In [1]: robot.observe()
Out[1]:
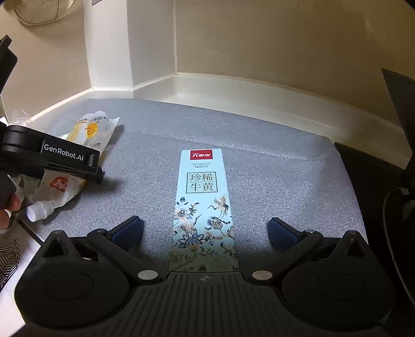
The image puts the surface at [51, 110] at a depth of 11.7 in.
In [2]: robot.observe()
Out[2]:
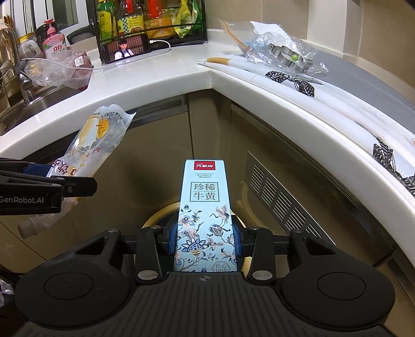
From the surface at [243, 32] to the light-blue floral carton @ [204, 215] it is 17.3 in.
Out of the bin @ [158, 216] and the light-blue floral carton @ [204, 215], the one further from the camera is the bin.
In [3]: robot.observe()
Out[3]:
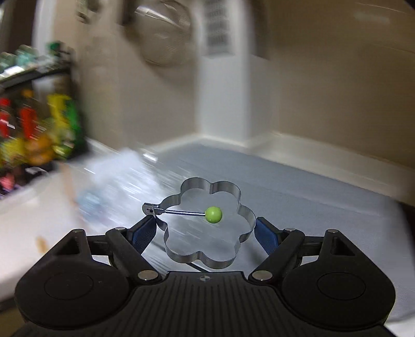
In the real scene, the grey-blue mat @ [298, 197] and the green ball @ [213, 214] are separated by 8.9 in, point to point.
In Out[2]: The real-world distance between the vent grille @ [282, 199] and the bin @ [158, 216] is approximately 13.0 in.
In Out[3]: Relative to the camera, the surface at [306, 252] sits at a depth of 3.2 in.
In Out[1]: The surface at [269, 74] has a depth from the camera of 13.9 in.
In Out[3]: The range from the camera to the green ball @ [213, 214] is 5.5 in.
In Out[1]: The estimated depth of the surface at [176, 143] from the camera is 9.9 in.
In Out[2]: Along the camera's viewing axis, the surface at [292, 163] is 10.2 in out.
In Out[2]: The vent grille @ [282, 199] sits 12.3 in from the camera.
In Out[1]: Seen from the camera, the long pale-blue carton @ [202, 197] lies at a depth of 5.2 in.
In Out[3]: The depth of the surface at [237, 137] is 17.7 in.
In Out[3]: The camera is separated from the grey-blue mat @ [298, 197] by 12.0 in.
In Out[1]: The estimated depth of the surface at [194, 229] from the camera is 4.5 in.
